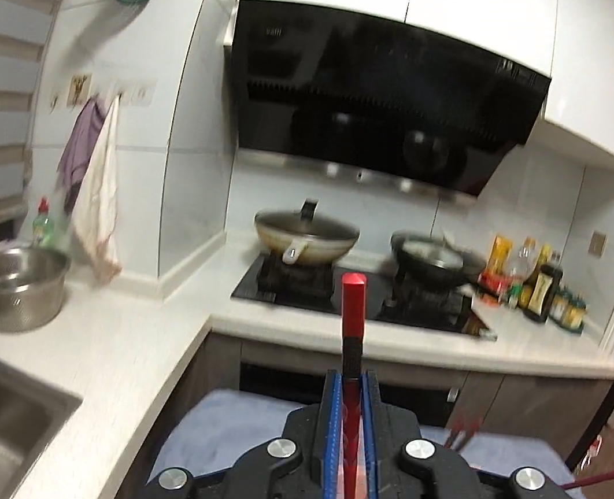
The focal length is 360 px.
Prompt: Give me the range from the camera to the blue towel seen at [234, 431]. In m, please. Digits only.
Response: 0.529

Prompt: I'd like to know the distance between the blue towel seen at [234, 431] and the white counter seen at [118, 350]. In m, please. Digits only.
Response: 0.276

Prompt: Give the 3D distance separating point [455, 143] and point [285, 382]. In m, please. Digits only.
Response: 0.910

